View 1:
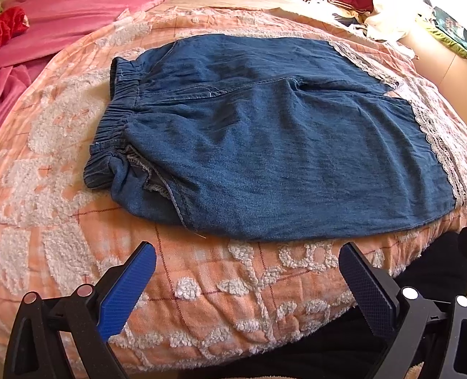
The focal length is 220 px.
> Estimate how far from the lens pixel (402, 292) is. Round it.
The camera is 6cm from pixel (402, 292).
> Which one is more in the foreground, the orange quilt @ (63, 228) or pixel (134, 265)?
Should be pixel (134, 265).
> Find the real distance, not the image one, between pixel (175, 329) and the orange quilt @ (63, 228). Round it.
Straight line: 13cm.
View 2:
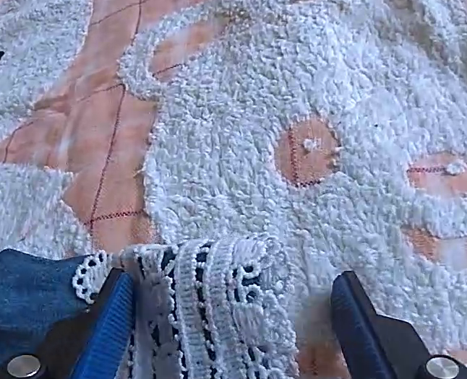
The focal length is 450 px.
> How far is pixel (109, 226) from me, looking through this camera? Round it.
Its depth is about 16cm.
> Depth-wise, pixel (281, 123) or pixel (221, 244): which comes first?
Pixel (221, 244) is in front.
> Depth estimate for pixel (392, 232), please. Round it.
Approximately 13cm.
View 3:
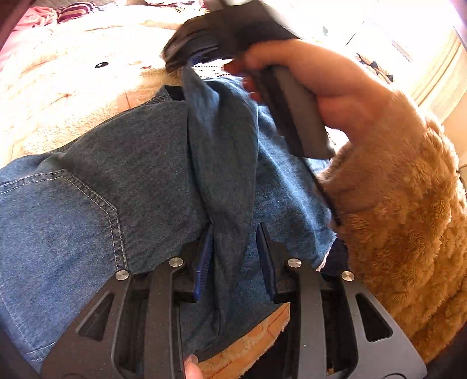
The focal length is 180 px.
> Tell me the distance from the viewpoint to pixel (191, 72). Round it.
About 15cm.
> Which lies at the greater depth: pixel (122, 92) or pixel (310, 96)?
The farther one is pixel (122, 92).
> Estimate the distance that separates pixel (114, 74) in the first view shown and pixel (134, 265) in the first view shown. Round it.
Estimated: 27cm.
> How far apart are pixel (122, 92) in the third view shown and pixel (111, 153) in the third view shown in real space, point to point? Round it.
About 13cm, straight-line.
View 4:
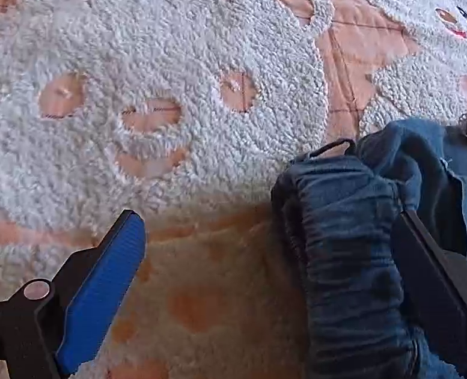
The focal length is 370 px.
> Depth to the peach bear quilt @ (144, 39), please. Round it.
19cm from the camera.
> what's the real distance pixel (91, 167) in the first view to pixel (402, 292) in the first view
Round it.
My estimate is 22cm.
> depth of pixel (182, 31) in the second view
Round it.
Roughly 22cm.
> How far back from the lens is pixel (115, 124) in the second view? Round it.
About 19cm.
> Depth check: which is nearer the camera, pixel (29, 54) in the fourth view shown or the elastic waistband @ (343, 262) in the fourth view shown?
The elastic waistband @ (343, 262) in the fourth view shown, I think.
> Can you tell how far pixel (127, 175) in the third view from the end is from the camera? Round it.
17cm.
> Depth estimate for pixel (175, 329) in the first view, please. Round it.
14cm, roughly.
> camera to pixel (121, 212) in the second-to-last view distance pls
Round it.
It's roughly 9cm from the lens.
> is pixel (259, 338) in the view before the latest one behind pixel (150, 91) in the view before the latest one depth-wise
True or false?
false
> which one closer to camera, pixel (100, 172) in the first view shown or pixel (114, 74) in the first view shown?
Pixel (100, 172) in the first view shown is the nearer one.
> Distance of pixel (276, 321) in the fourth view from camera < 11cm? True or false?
false
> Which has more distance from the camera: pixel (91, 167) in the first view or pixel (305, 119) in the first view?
Pixel (305, 119) in the first view is the farther one.
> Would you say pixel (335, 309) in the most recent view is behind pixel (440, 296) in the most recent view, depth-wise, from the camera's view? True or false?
true
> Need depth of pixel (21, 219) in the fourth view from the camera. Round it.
It's 13cm away.
